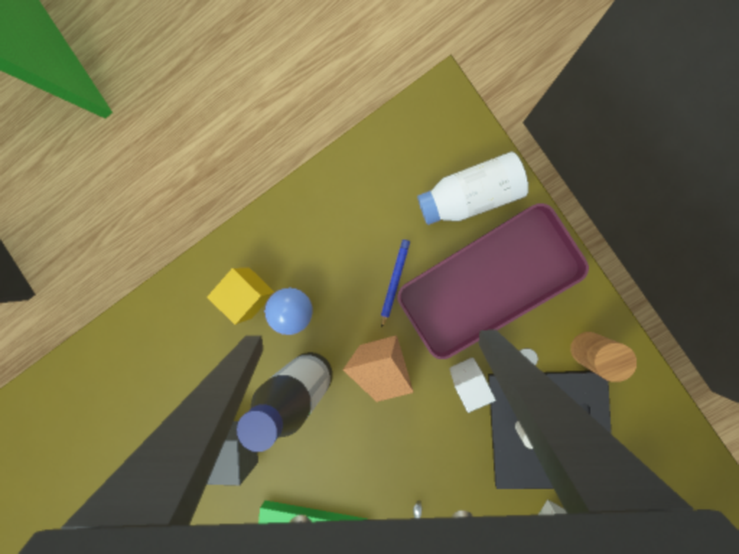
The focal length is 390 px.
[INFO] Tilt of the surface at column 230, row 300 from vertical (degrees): 90
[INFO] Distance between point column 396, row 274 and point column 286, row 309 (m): 0.12
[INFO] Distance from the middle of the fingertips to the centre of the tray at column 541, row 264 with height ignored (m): 0.09
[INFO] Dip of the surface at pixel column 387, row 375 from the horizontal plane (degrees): 57
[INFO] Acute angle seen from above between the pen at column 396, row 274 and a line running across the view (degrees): 74
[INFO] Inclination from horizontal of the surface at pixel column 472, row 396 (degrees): 0
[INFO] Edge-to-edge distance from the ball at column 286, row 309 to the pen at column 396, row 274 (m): 0.07
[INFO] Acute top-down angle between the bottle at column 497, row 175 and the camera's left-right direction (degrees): 20
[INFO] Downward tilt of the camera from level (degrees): 83
